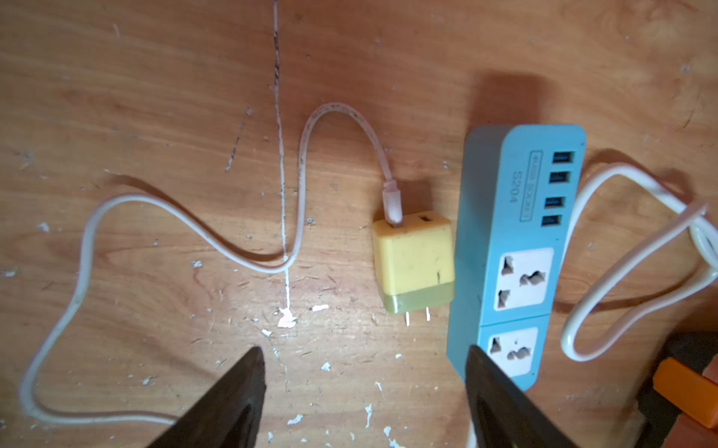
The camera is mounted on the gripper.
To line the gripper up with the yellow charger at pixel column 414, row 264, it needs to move 27 millimetres right.
